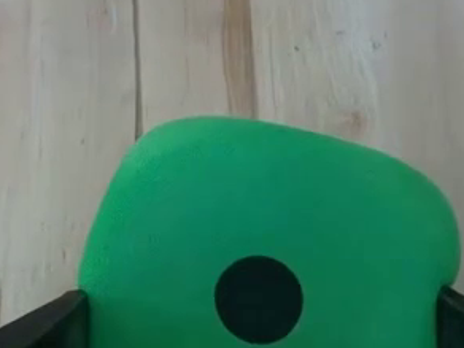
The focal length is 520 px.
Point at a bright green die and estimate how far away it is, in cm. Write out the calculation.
Position in the image: (269, 264)
Edges: (83, 288), (435, 340)
Span in pixels = √((435 − 83)² + (340 − 288)²) = 356 px
True span ≈ 6.9 cm
Depth = focal length × true span ÷ span in pixels = 520 × 6.9 ÷ 356 = 10.1 cm
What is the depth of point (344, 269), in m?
0.099
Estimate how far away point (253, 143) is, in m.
0.105
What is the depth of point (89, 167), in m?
0.191
